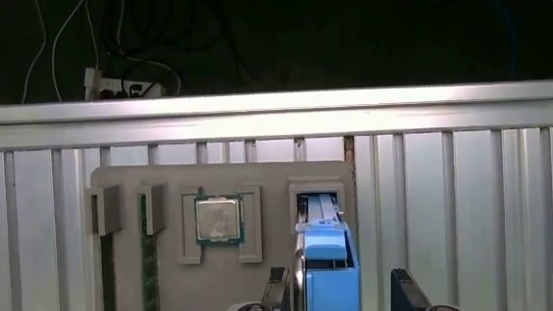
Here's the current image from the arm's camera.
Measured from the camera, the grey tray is 30.0 cm away.
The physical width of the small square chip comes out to 3.4 cm.
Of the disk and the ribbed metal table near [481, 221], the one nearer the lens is the disk.
